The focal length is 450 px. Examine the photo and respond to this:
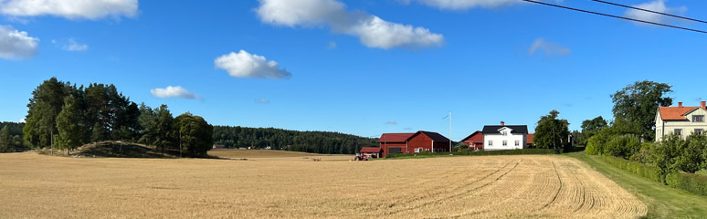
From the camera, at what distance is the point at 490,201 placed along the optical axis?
21000 mm

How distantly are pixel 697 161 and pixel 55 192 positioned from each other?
38.9 m

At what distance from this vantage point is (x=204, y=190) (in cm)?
2616

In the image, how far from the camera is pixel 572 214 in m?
17.3

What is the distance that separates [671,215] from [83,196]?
2609 cm

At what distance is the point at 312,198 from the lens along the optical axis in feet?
72.1

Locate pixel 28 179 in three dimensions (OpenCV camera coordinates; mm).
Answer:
(-23985, 5161, 33594)

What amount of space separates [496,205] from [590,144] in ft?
226

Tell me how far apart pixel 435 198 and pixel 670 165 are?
57.8 ft

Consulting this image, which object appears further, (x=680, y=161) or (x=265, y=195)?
(x=680, y=161)

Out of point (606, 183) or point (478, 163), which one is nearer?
point (606, 183)

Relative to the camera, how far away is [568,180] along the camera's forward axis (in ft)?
110

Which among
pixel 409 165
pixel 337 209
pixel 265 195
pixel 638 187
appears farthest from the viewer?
pixel 409 165

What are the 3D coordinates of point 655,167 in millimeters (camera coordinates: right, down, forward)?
(20732, 3983, 31234)

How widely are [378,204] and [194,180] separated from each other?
19.5 m

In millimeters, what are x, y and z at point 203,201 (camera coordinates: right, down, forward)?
(-6896, 4213, 20875)

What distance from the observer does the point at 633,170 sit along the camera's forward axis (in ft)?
130

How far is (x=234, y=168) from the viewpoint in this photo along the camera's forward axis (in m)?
55.0

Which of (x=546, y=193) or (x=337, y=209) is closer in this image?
(x=337, y=209)

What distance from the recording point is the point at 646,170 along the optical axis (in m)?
34.5

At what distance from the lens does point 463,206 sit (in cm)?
1906

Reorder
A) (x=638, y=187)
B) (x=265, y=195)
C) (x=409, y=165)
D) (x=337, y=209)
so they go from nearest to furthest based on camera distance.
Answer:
(x=337, y=209) → (x=265, y=195) → (x=638, y=187) → (x=409, y=165)

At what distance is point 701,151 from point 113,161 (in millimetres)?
73531
